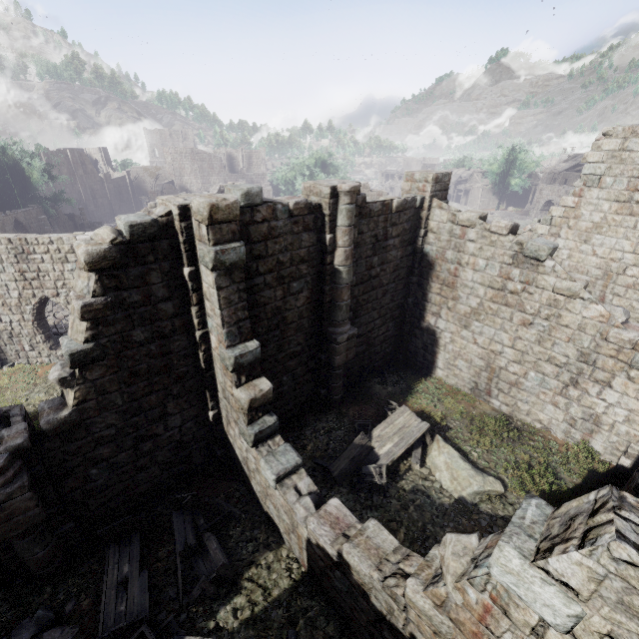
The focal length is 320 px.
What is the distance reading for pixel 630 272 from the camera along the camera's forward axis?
1206cm

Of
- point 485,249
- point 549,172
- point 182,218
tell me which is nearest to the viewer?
point 182,218

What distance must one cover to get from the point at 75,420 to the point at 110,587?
12.7 ft

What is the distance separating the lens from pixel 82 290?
662cm

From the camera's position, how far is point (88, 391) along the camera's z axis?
715 cm

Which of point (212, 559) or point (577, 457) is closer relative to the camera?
point (212, 559)

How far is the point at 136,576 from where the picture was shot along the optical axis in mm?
7375

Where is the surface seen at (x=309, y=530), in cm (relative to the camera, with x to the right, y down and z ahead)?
(-21, 432, 653)

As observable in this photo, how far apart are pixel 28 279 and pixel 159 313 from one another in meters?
11.9

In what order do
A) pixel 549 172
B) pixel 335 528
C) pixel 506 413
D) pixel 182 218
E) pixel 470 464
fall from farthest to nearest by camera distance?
pixel 549 172
pixel 506 413
pixel 470 464
pixel 182 218
pixel 335 528

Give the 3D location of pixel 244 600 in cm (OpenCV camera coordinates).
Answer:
(-169, 631, 718)

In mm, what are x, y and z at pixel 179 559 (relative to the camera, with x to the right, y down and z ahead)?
(-3392, 5807, 7727)

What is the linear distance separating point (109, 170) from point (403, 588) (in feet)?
270

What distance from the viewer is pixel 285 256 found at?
927cm

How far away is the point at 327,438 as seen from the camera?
37.6 feet

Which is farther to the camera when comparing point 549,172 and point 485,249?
point 549,172

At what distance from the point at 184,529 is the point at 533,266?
1283 centimetres

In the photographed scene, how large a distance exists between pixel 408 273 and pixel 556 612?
11970mm

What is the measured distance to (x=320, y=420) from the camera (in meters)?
12.3

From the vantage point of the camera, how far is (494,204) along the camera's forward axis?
7719cm

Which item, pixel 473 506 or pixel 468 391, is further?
pixel 468 391

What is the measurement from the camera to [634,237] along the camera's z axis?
1173 cm

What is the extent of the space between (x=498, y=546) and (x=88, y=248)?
7757mm
